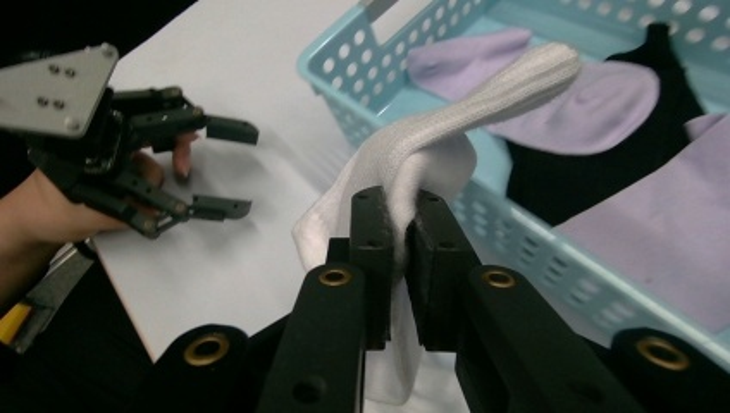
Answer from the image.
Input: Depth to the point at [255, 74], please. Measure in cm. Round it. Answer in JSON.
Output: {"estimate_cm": 38}
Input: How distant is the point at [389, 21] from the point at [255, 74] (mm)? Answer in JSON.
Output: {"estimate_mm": 144}
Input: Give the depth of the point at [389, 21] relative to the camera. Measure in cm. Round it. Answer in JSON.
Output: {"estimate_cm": 36}
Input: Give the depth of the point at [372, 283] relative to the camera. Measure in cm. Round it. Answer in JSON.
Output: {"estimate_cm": 8}
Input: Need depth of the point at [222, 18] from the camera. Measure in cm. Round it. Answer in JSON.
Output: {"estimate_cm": 44}
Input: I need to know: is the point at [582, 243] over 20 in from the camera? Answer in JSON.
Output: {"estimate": false}
